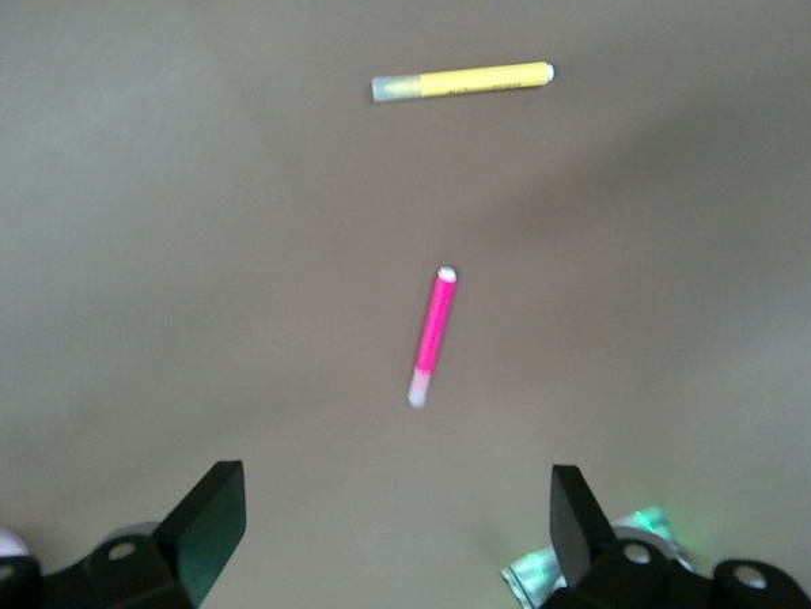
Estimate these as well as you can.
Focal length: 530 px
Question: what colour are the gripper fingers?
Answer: black

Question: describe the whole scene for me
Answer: a yellow marker lies near the top of a plain grey-brown surface, with a pink one closer to the middle. two dark gripper fingers reach in from the bottom corners. a shiny, greenish crinkly item is partly hidden behind the right finger, and a bit of something pale shows at the left edge.

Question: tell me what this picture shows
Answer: two felt-tip style markers, one yellow and one pink, lie on a plain greyish surface in front of a black gripper.

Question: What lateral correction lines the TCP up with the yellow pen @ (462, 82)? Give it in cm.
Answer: Right by 3.1 centimetres.

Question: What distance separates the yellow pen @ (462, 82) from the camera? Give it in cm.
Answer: ~38.4 centimetres.

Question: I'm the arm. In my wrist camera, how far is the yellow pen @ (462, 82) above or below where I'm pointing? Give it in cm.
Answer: Up by 18.1 centimetres.

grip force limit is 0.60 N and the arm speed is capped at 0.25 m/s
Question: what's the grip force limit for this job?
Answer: 0.60 N

